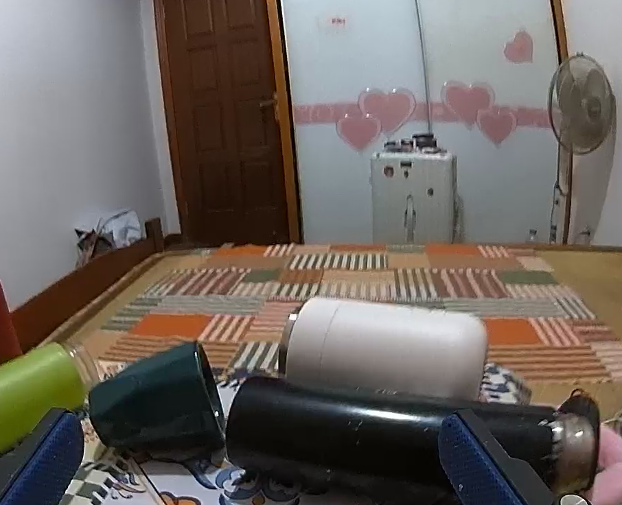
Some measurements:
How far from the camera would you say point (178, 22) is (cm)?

254.3 cm

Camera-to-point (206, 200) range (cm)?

288.3 cm

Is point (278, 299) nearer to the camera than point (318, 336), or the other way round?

point (318, 336)

